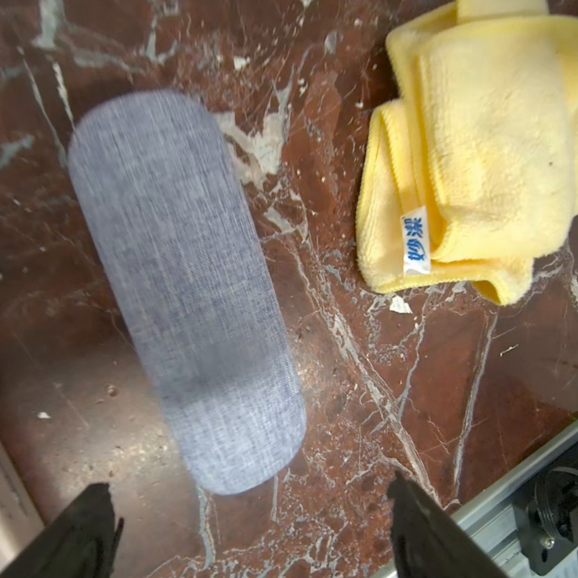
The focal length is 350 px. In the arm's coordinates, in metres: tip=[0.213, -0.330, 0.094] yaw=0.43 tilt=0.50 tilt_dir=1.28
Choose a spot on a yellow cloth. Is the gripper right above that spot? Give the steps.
Yellow cloth: pixel (493, 144)
Spot straight below the gripper: (209, 422)
Gap right in the picture ≈ 0.129 m
Gap up in the picture ≈ 0.110 m
Picture right, in the arm's axes = (cos(yaw), sin(yaw)) = (cos(0.43), sin(0.43)) = (0.909, 0.417)
Picture up, in the arm's axes = (-sin(yaw), cos(yaw)) = (-0.417, 0.909)
Move = gap right × picture right + gap up × picture up = 0.129 × (0.909, 0.417) + 0.110 × (-0.417, 0.909) = (0.071, 0.154) m
New position = tip + move = (0.213, -0.330) + (0.071, 0.154) = (0.284, -0.176) m
Distance to move = √(0.071² + 0.154²) = 0.170 m
Lined up (within 0.02 m)? 0.170 ≥ 0.02, so no
